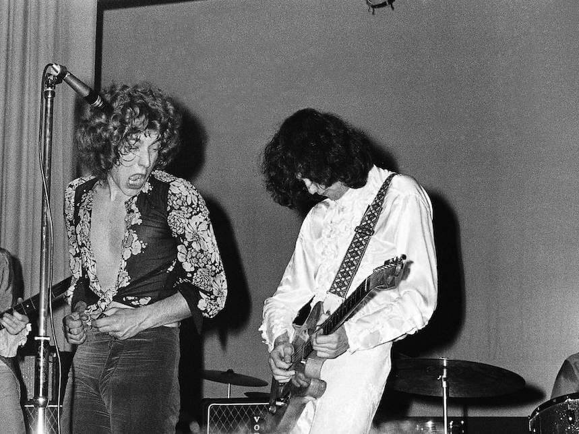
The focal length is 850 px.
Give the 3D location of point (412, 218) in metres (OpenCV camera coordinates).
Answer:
(0.39, 0.01, 2.70)

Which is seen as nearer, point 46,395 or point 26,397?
point 46,395

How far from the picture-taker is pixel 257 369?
5.76 meters

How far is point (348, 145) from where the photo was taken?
290 cm

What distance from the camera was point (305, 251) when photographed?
119 inches

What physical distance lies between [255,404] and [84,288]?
2440 mm

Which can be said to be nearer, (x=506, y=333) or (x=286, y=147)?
(x=286, y=147)

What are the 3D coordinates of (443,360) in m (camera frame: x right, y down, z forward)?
(0.75, 0.70, 4.11)

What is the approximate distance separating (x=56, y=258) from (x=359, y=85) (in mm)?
2357

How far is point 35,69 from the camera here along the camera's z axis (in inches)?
218

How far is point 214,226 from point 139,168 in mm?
3258

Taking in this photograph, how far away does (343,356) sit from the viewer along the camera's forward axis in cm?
257

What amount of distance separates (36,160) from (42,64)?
652 mm

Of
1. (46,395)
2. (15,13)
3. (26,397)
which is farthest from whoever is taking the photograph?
(15,13)

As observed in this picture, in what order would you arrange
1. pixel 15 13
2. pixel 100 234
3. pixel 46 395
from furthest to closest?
1. pixel 15 13
2. pixel 100 234
3. pixel 46 395

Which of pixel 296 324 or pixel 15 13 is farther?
pixel 15 13

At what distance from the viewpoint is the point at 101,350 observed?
2526 mm

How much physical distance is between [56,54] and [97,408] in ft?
11.7

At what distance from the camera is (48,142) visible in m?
2.49

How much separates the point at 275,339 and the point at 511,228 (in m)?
2.98

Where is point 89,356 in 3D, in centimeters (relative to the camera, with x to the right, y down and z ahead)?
(-60, 42, 254)

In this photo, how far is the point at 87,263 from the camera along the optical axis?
107 inches

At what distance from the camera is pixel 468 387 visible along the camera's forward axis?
4471 mm
